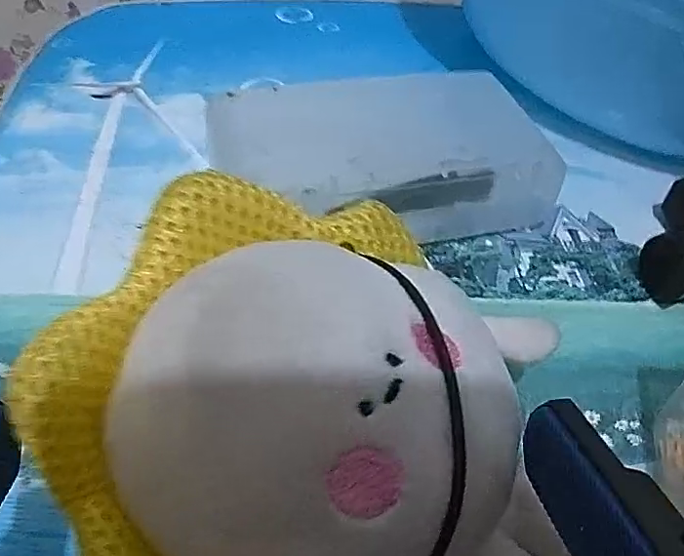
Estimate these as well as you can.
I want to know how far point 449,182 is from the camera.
18 centimetres
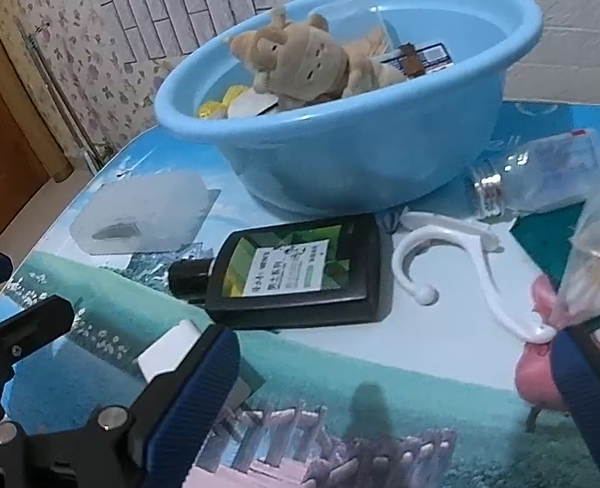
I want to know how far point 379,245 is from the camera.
22 centimetres
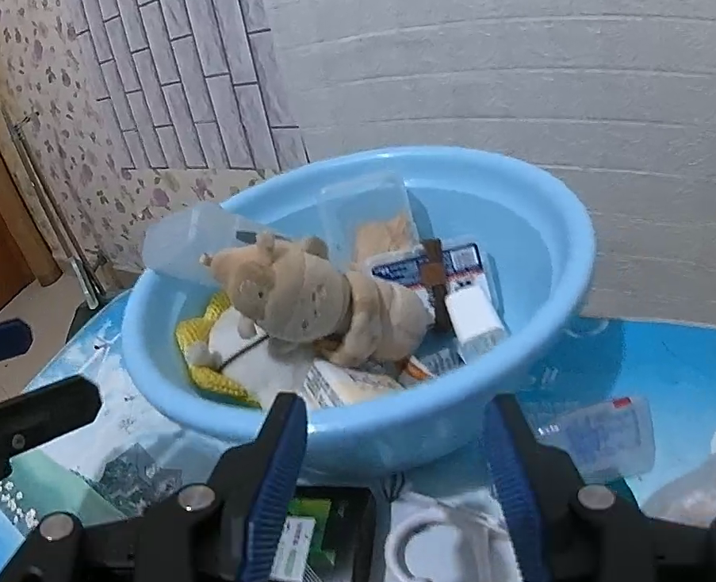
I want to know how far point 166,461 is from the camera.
28 centimetres
